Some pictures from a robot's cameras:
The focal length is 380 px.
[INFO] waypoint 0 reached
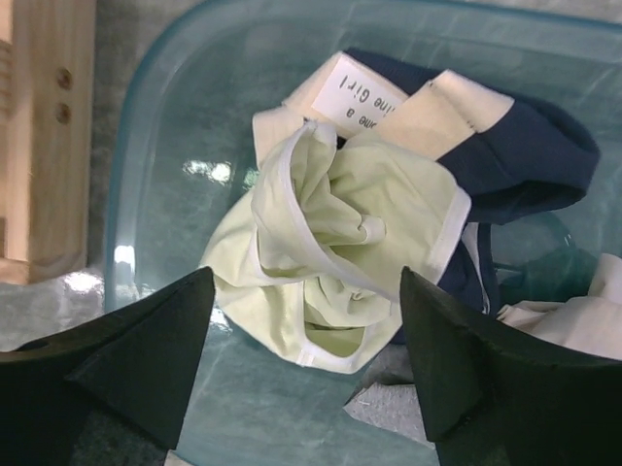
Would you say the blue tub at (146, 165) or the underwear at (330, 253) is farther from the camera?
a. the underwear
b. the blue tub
b.
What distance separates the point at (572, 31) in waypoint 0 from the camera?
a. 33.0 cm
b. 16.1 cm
b.
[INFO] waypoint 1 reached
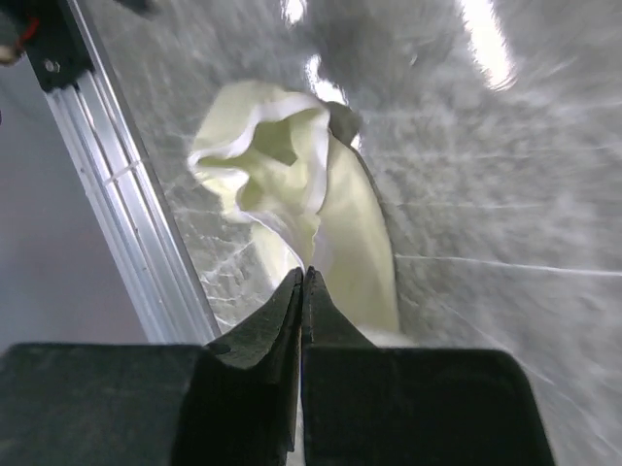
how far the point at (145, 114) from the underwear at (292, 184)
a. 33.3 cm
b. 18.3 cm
b.
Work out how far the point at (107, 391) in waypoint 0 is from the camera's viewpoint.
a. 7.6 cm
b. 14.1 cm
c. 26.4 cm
a.
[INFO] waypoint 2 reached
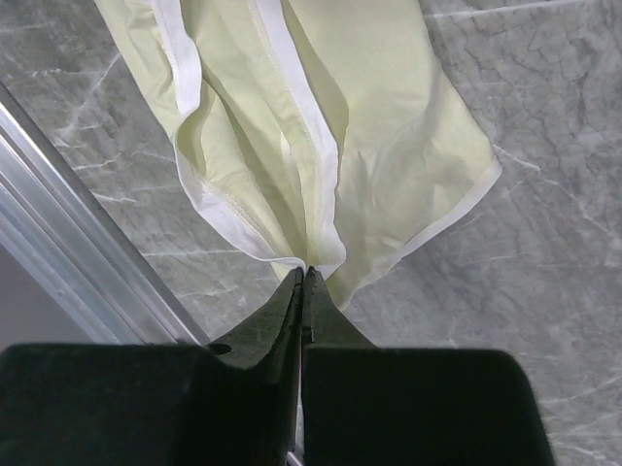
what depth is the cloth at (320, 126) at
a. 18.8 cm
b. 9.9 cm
a.
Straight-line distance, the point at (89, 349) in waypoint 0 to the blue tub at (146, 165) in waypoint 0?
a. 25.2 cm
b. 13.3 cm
b.
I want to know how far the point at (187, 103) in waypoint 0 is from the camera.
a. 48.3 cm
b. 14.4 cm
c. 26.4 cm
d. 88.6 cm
c.
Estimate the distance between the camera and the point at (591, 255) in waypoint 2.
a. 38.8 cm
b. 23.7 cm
b.
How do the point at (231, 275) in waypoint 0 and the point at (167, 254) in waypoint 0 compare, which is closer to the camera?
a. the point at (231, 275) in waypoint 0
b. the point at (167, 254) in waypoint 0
a.
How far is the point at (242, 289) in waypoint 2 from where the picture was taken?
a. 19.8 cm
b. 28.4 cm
b.
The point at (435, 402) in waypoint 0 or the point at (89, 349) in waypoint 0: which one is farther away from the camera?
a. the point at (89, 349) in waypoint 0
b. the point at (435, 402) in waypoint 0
b.
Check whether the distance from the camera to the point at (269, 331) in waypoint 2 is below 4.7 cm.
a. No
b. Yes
a.
